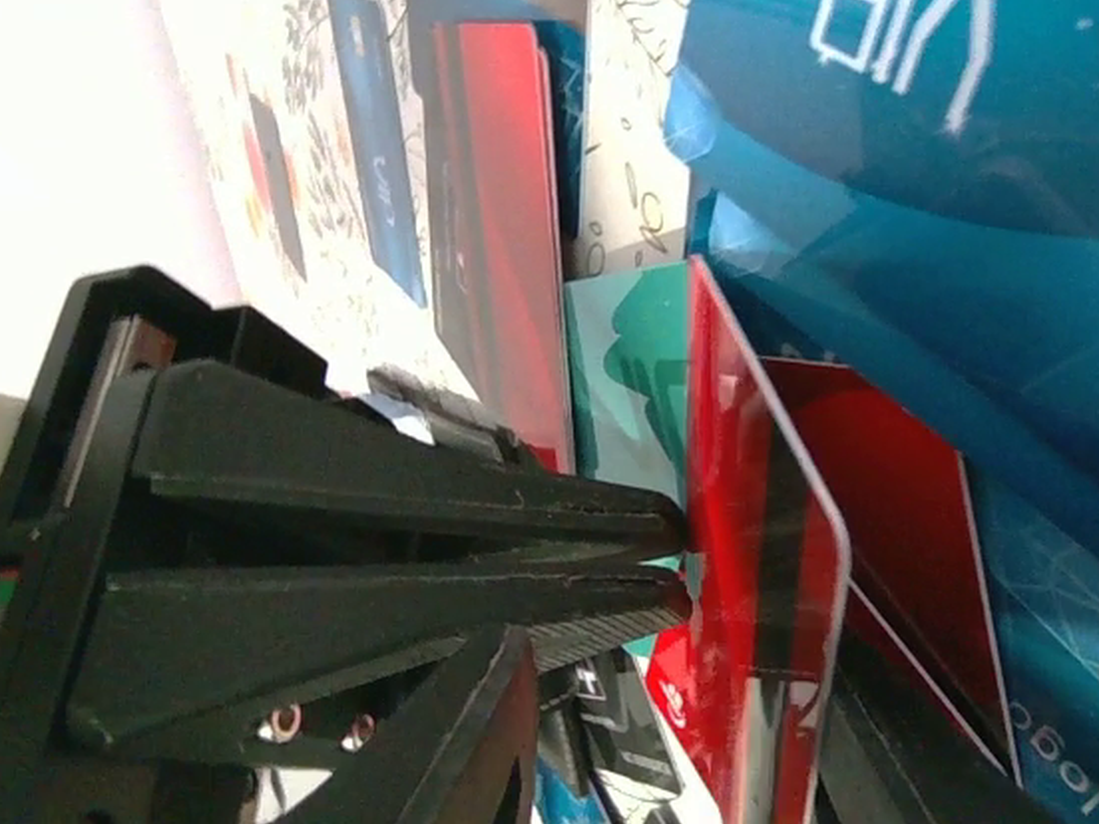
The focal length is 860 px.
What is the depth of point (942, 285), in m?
0.080
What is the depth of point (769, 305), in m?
0.105
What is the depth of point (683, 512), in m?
0.132
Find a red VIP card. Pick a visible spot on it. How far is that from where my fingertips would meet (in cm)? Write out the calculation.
Where the fingertips would meet: pixel (676, 666), depth: about 9.5 cm
Red VIP card: pixel (494, 194), depth: about 17.7 cm
Forward = object depth - fingertip depth = 17.7 - 9.5 = 8.2 cm
Right of the fingertips: about -3.6 cm
Down from the fingertips: about -6.9 cm
Distance = sqrt(forward^2 + right^2 + down^2) = sqrt(8.2^2 + (-3.6)^2 + (-6.9)^2) = 11.3 cm
